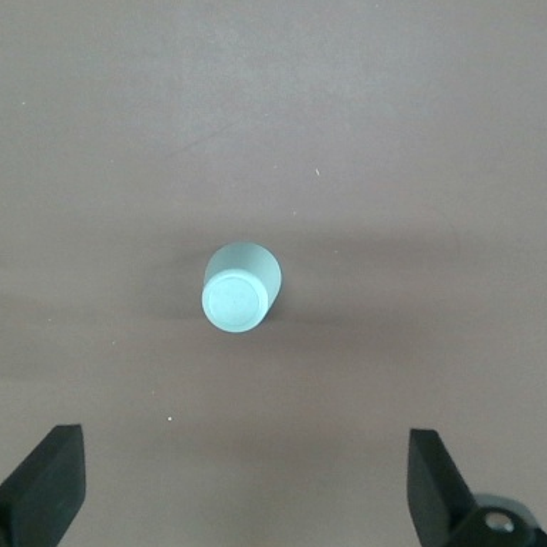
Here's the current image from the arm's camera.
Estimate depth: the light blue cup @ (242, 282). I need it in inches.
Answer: Roughly 18.3 in.
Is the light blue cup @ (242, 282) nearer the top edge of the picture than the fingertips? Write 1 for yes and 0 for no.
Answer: 1.
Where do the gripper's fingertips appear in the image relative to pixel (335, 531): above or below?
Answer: Above.
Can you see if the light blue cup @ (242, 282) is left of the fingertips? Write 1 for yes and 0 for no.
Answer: 1
